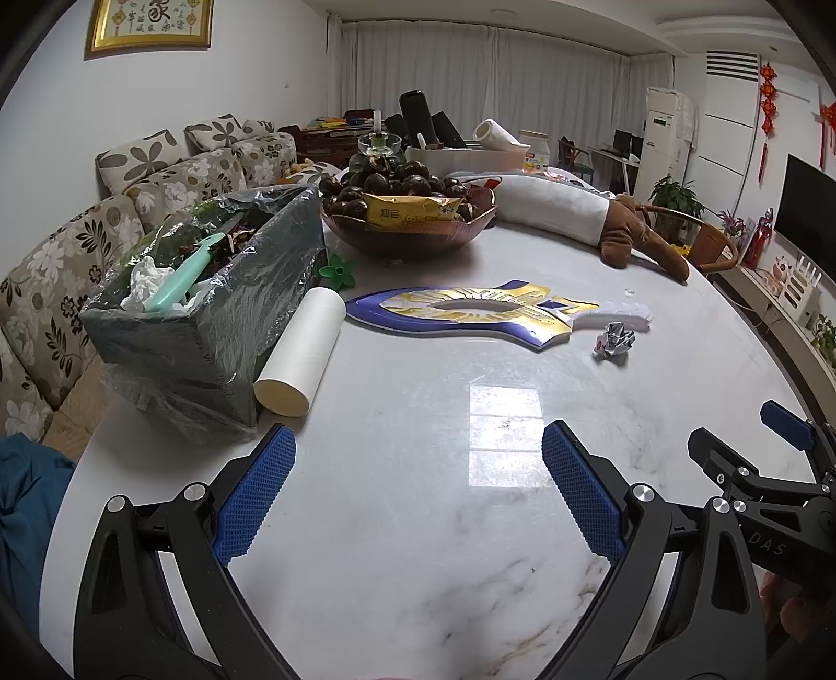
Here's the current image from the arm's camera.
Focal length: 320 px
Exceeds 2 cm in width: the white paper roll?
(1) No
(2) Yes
2
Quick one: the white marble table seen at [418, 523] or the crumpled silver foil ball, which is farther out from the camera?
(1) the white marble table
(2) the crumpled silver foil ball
2
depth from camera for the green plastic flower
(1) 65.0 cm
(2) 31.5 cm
2
